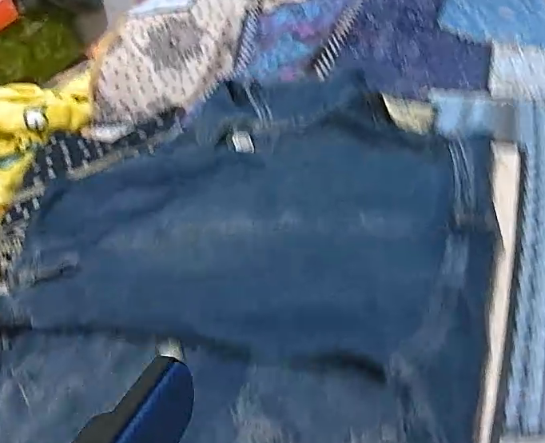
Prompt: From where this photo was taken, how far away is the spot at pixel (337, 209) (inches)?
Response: 15.4 inches

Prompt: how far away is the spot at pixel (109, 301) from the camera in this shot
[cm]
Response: 40.1 centimeters

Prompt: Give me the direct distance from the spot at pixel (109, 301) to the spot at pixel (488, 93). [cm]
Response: 46.6 centimeters

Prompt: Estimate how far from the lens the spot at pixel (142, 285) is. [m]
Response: 0.403 meters

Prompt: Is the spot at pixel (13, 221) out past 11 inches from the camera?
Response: yes

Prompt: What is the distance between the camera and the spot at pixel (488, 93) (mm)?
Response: 529 millimeters

